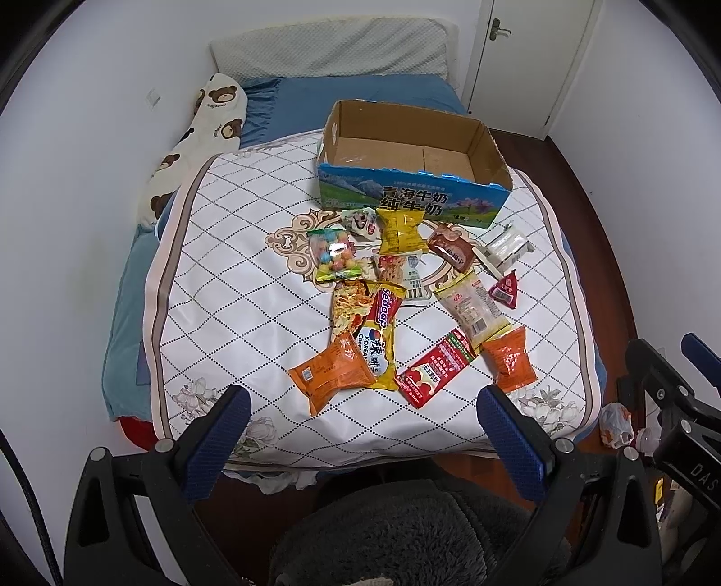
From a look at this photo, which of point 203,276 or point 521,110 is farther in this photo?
point 521,110

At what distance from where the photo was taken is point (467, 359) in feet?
1.232

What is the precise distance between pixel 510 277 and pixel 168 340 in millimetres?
566

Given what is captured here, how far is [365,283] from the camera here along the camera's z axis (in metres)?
0.401

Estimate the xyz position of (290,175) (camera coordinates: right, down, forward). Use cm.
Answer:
(-13.8, -24.4, 46.6)

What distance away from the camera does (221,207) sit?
431 millimetres

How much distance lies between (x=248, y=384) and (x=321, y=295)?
167mm

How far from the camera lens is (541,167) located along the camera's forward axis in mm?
1555

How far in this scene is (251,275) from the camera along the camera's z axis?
0.394m

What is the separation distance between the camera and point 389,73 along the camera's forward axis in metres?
1.245

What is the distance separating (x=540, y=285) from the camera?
39.6 cm

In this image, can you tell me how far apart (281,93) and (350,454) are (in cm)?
169.4

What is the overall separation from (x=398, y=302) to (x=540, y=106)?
2290 mm

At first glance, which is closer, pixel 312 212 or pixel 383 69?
pixel 312 212

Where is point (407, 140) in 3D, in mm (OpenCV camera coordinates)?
(86, -330, 480)

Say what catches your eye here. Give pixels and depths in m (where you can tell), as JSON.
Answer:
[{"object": "empty cardboard box", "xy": [413, 164], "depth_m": 0.472}, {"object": "red sachet", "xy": [435, 367], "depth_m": 0.372}, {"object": "white quilted bed cover", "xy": [235, 306], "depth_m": 0.382}, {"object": "dark fluffy garment", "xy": [406, 536]}, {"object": "orange bag", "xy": [331, 371], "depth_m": 0.360}, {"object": "bear-print pillow", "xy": [198, 135], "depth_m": 0.971}]

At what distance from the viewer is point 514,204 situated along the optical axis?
465 mm
